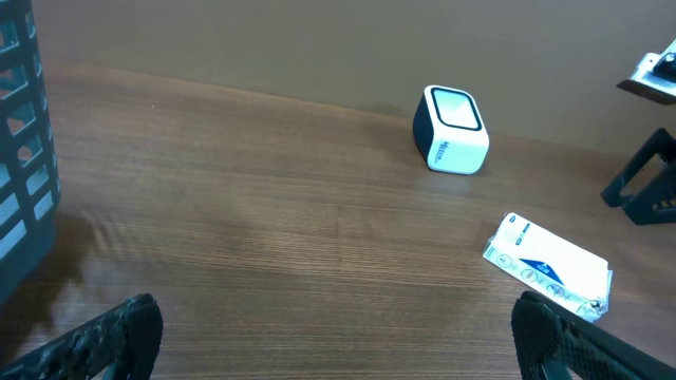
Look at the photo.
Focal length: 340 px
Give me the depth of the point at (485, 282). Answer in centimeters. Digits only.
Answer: 34.7
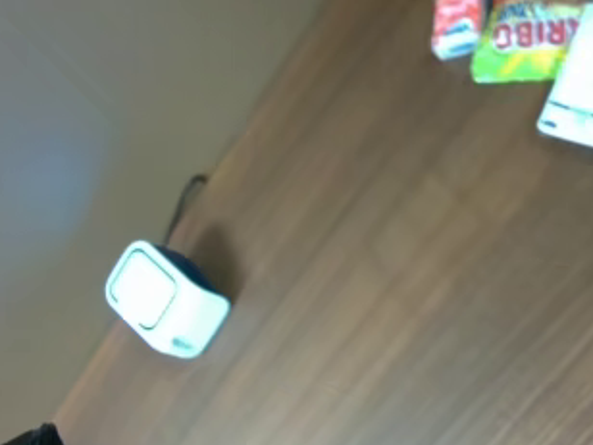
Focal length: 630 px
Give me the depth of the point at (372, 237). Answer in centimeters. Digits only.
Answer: 63.7
